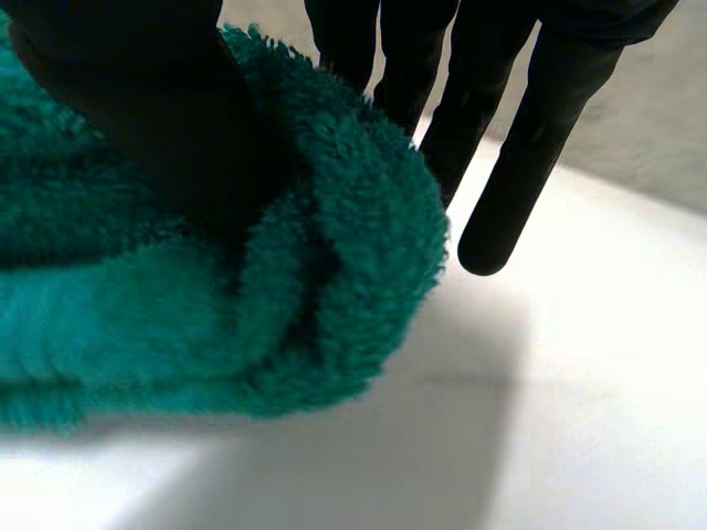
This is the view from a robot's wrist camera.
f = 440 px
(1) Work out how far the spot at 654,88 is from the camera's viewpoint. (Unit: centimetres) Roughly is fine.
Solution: 49 cm.
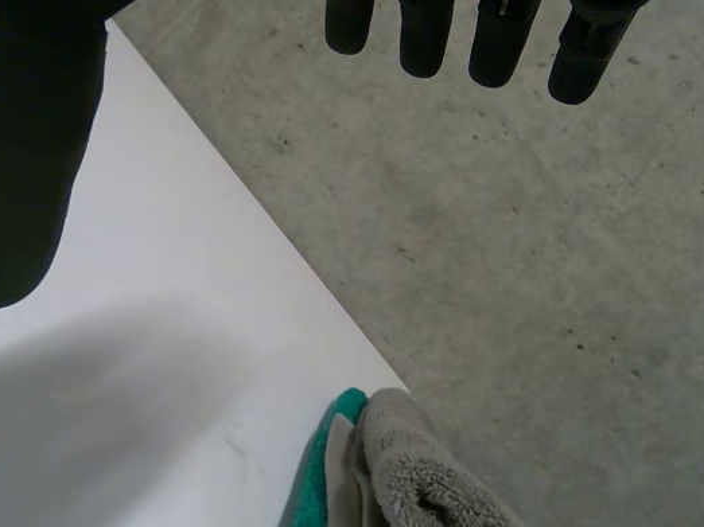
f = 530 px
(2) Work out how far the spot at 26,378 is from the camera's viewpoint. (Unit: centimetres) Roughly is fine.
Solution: 23 cm.
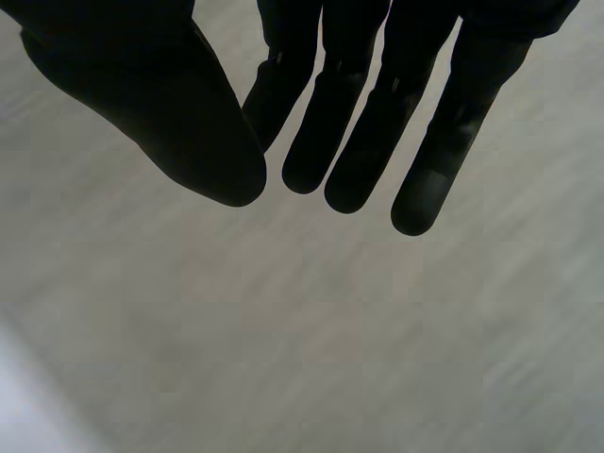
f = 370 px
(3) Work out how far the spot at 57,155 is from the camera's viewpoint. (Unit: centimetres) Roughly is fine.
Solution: 53 cm.
